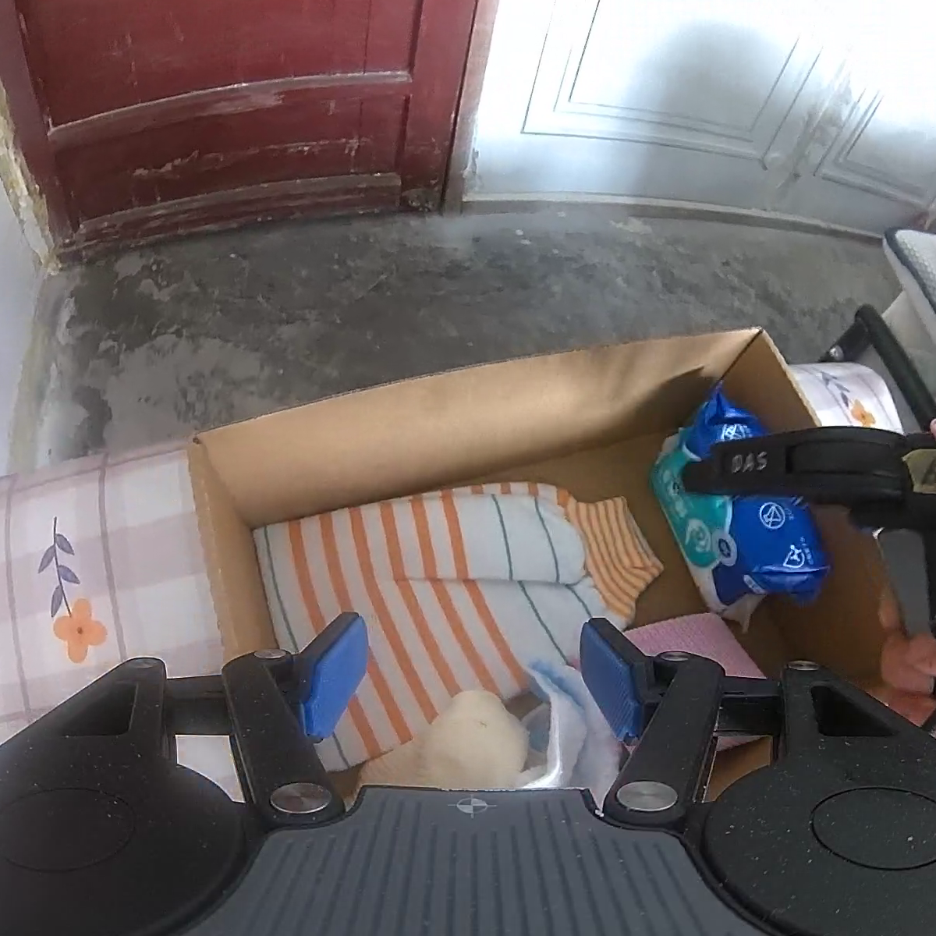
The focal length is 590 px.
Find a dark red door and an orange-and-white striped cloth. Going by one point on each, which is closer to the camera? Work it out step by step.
Dark red door: at (224, 95), depth ≈ 72.0 cm
Orange-and-white striped cloth: at (427, 594), depth ≈ 30.9 cm
Depths: 30.9 < 72.0
Closer to the camera: orange-and-white striped cloth
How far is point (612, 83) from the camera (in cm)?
88.2
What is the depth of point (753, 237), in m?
1.261
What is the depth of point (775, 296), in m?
1.163
